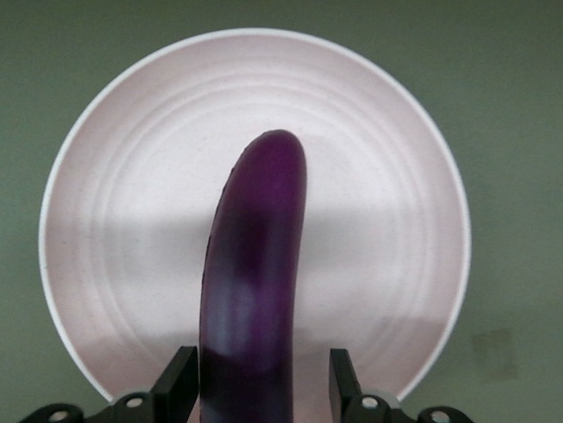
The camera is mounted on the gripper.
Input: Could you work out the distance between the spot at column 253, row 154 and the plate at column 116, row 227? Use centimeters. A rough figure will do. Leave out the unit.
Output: 8
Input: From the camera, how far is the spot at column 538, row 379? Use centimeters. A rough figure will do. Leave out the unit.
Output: 20
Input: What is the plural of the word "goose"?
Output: The plural of "goose" is "geese".
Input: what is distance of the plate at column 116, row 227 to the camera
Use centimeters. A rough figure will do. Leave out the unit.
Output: 19
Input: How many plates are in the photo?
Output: Just one.
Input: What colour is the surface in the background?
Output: The background surface is a dull green.
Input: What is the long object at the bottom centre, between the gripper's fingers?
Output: An eggplant.
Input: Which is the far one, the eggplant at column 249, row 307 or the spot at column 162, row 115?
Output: spot at column 162, row 115
